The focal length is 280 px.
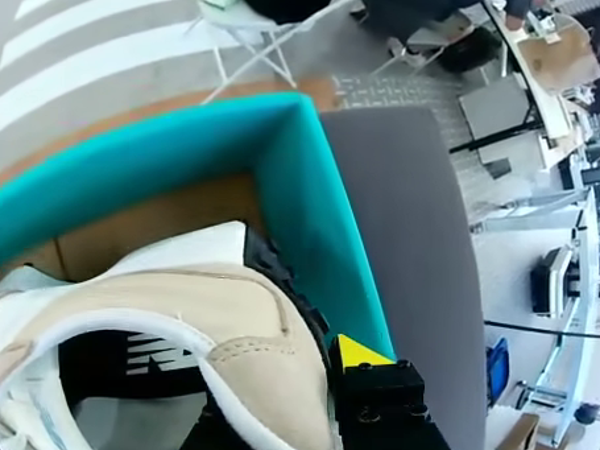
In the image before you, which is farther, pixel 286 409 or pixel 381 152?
pixel 381 152

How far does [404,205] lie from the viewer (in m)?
0.349

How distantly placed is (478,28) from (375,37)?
78.6 cm

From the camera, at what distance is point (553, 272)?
5.662ft

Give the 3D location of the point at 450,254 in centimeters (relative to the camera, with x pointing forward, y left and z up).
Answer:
(37.7, -22.8, -4.3)

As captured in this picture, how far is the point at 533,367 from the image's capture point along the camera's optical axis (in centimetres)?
195.5

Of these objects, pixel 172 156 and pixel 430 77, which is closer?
pixel 172 156

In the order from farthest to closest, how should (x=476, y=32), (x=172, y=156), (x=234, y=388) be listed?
(x=476, y=32) → (x=172, y=156) → (x=234, y=388)

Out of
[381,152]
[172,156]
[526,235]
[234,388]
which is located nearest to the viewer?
[234,388]

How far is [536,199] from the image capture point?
1.418 m

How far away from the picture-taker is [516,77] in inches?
47.11

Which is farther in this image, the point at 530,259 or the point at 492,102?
the point at 530,259

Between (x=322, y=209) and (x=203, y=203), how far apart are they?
0.133 m

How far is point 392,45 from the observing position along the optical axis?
1400 mm

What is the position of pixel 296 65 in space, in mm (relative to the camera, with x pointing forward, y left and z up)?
(1172, 28, 762)

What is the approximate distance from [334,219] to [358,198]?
17.8cm

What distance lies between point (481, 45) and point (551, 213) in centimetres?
121.6

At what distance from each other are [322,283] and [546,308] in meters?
2.924

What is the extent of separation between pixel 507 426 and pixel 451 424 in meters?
1.675

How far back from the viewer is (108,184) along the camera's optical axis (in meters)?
0.150

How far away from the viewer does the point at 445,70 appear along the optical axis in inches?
64.94

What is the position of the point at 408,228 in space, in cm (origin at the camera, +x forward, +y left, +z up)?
(34.8, -14.3, -0.5)

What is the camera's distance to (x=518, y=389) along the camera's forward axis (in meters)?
1.821
